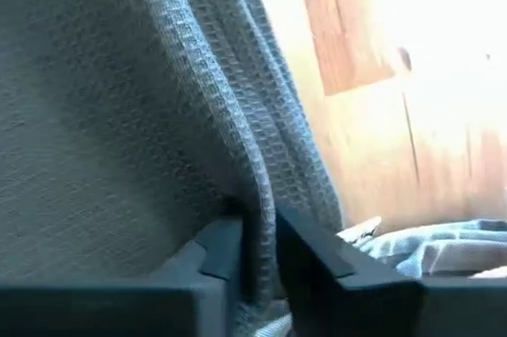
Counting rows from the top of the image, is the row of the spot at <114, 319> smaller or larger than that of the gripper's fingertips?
Larger.
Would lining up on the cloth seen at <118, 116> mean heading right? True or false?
False.
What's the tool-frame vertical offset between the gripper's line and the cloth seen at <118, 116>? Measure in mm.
Up: 35 mm.
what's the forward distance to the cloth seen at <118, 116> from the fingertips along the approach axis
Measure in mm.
9 mm.
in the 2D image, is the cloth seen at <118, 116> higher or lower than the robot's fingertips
Higher.
